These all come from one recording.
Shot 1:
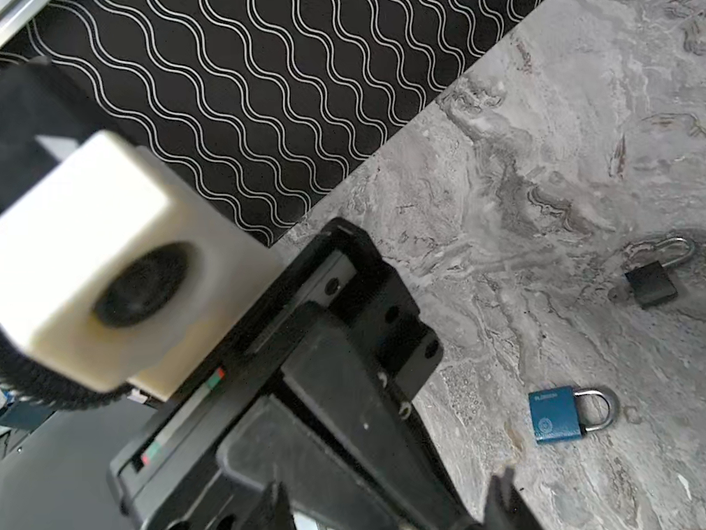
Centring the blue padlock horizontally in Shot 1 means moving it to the left.
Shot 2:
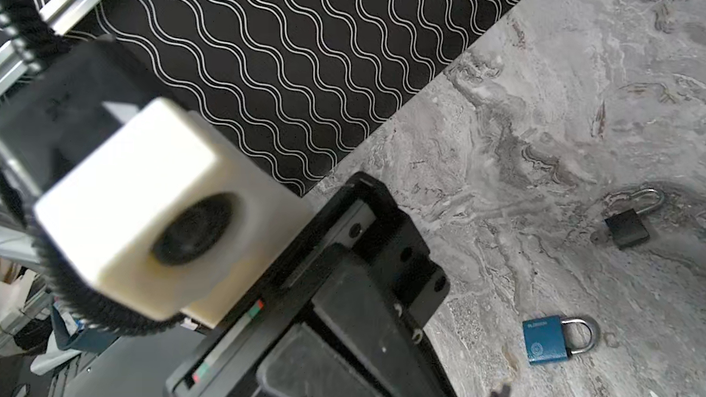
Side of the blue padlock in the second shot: right.
